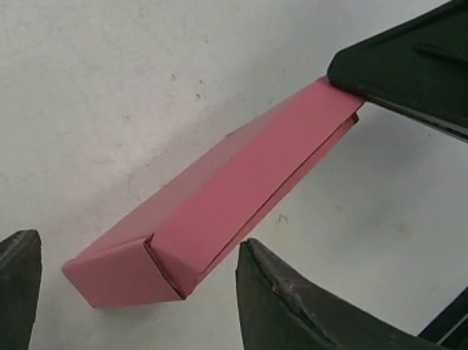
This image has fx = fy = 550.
forward TCP travel left to the box located at x=155, y=255 (inches) = 0.7
lateral gap from the gripper to the box located at x=155, y=255 (inches; use signs: + is right) = 0.2
